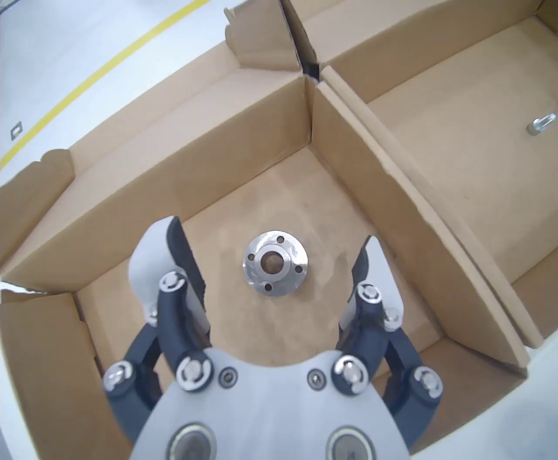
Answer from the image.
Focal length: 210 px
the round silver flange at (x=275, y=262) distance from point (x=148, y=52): 183.7 centimetres
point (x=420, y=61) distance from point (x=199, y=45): 158.4 centimetres
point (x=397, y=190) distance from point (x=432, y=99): 14.6 centimetres
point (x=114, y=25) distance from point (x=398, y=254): 234.1 centimetres
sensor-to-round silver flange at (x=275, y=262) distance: 17.5 centimetres
